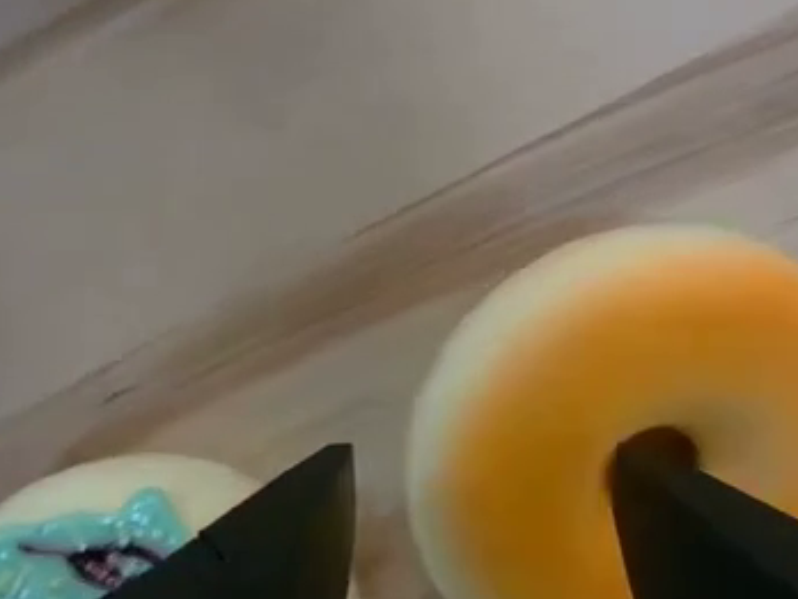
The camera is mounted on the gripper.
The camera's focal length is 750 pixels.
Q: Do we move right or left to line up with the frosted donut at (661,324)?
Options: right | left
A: right
